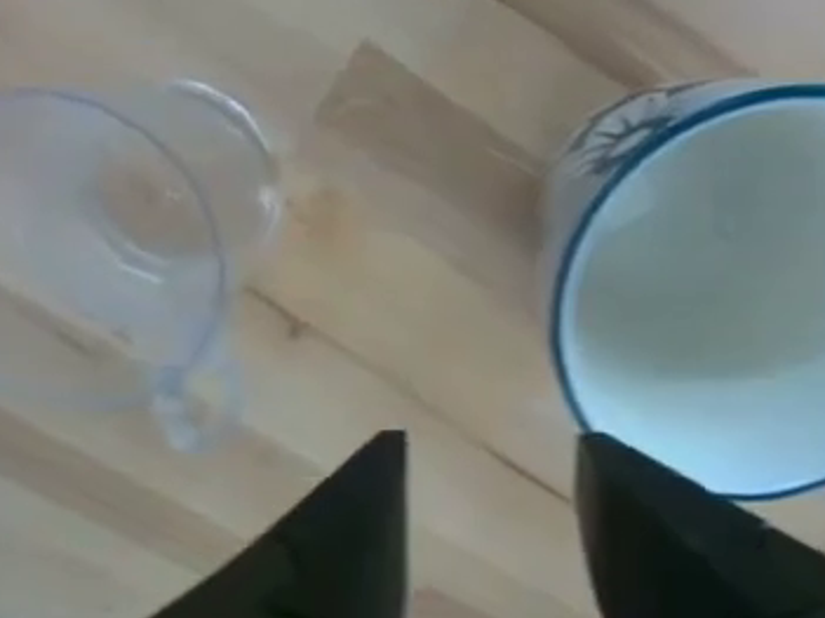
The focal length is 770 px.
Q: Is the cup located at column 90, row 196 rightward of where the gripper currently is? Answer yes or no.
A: No
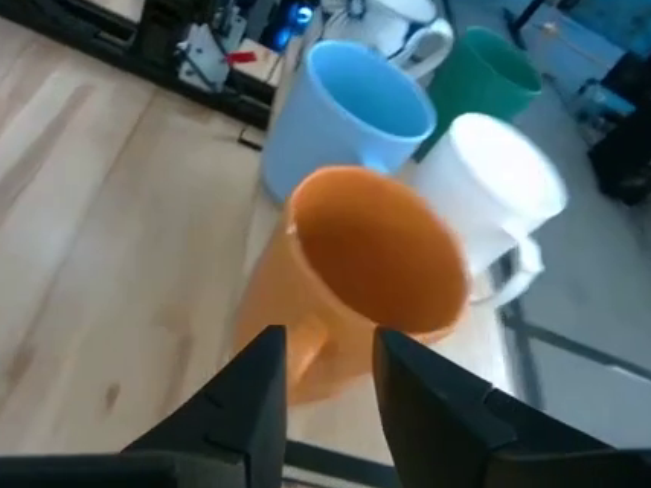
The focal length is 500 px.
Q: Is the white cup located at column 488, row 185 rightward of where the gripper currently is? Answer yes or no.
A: Yes
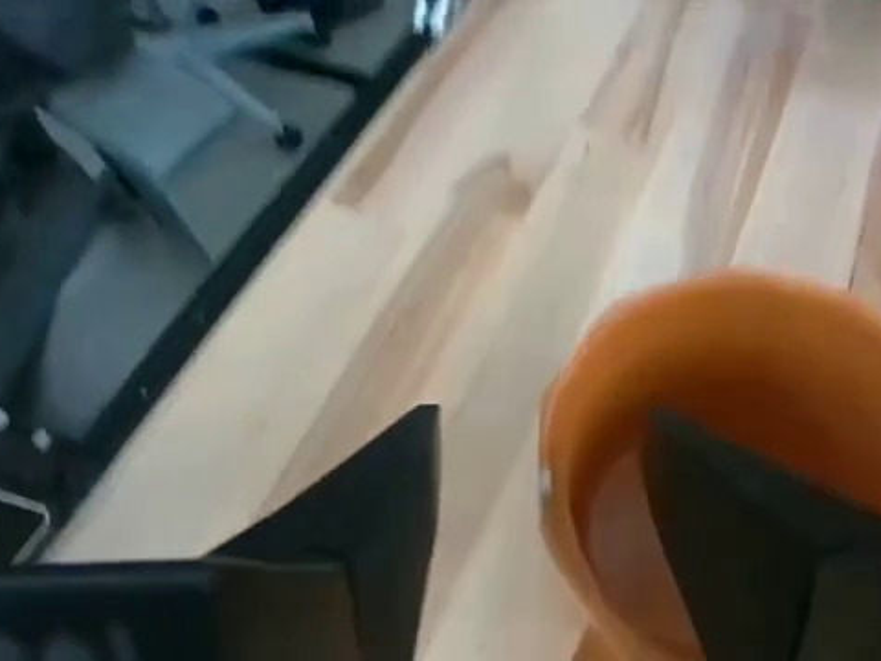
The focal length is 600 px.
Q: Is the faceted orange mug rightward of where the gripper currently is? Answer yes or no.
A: Yes
